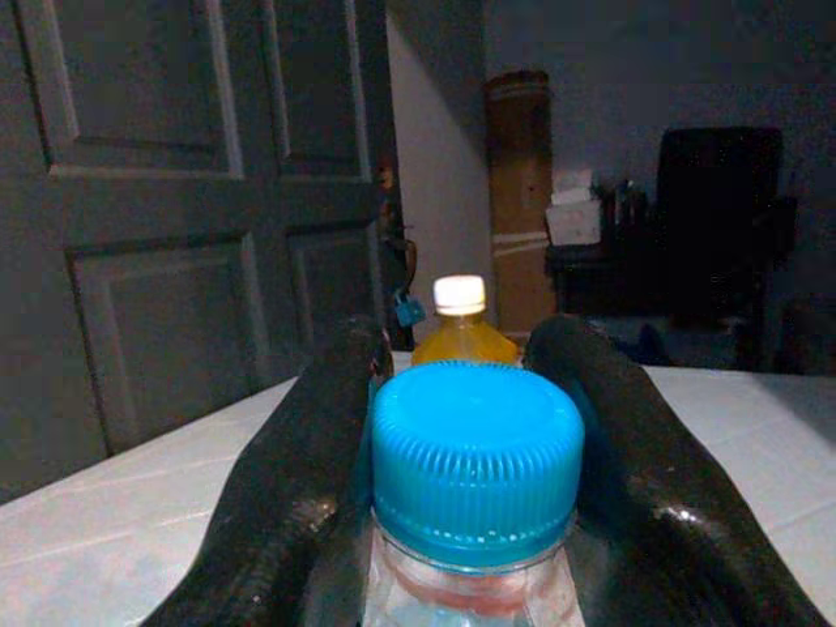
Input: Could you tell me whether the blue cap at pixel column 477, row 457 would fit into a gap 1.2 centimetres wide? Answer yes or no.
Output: No
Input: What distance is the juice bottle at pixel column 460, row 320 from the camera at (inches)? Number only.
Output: 12.3
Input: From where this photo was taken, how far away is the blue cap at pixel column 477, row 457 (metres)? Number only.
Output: 0.062
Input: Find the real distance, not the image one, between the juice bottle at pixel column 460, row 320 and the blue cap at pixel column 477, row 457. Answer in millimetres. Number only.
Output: 250
